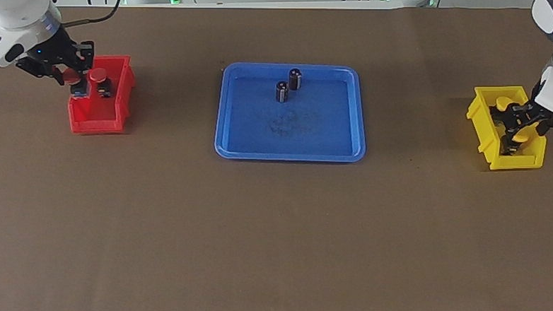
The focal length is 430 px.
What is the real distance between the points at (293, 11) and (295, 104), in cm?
31.9
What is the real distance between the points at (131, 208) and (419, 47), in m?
0.815
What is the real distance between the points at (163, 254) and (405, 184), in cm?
52.1
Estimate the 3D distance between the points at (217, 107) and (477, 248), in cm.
62.9
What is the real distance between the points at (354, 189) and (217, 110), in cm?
35.8
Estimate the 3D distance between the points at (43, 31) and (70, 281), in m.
0.468
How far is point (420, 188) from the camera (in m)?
0.932
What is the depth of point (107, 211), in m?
0.890
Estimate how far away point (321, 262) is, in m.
0.841
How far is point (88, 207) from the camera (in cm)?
89.6
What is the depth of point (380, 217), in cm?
89.7
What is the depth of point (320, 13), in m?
1.239
